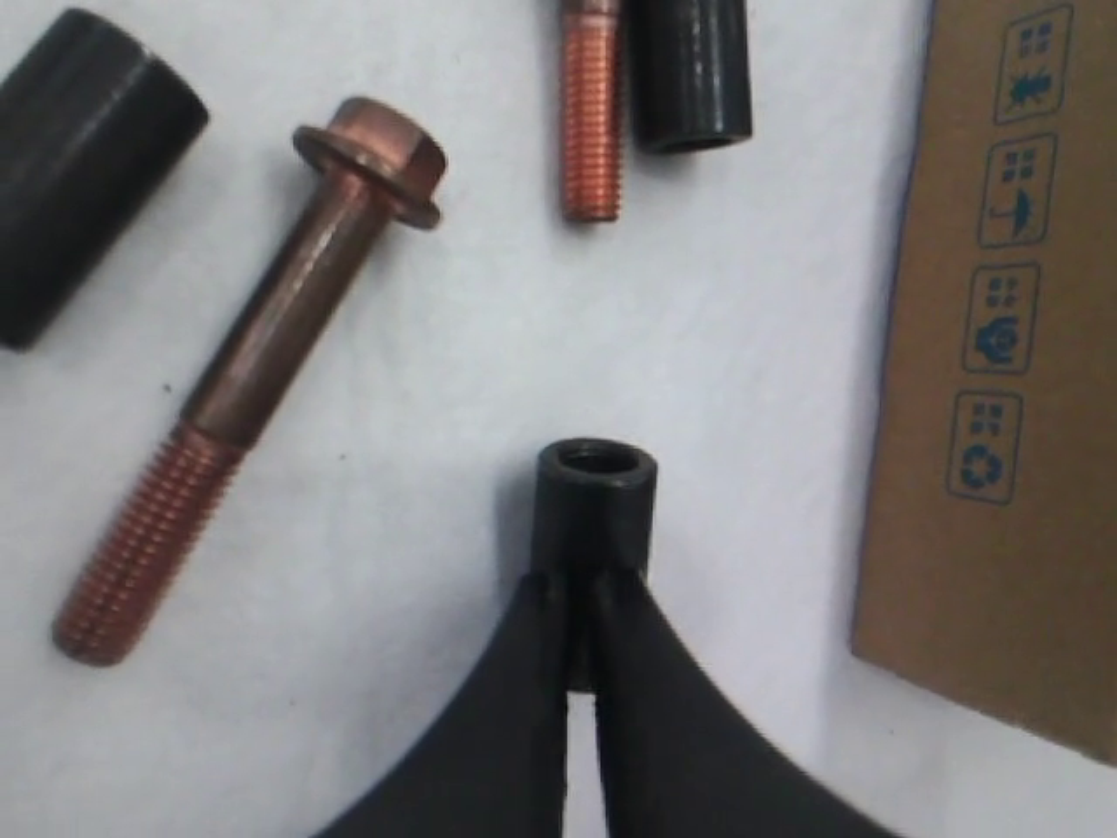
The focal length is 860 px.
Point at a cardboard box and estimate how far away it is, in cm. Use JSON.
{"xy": [995, 350], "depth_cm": 14.6}
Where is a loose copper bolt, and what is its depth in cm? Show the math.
Pixel: (264, 367)
Edge pixels: (137, 641), (398, 112)
Apparent span = sqrt((398 - 137)^2 + (641 - 112)^2) = 590 px
Actual span ≈ 7.2 cm
Distance from the camera = focal length * actual span / apparent span = 860 * 7.2 / 590 = 10.5 cm
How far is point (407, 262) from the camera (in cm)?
12.3
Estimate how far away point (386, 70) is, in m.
0.120
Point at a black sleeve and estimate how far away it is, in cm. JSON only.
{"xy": [596, 493], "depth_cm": 11.5}
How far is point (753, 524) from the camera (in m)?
0.156
